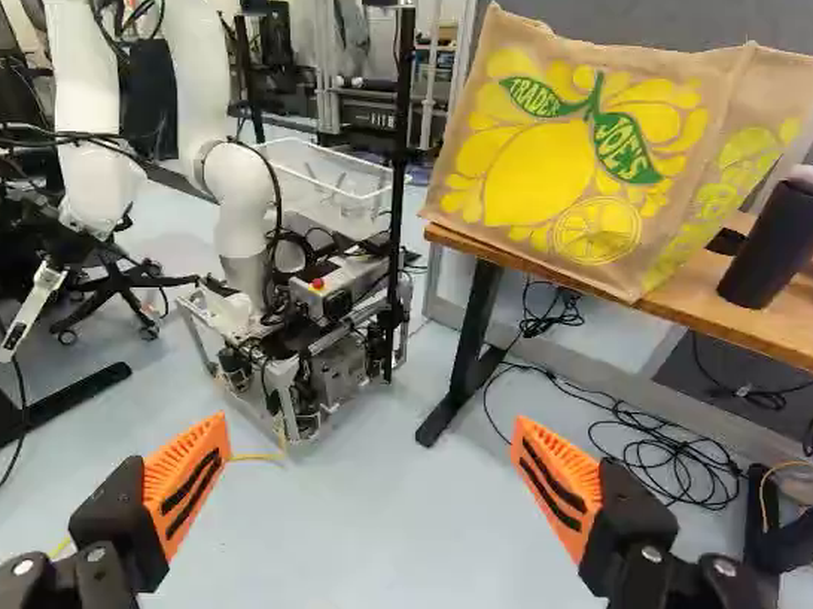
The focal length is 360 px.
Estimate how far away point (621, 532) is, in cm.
8.2
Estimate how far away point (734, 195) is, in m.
0.441
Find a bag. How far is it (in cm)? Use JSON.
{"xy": [557, 145], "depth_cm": 57.9}
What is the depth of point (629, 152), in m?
0.512
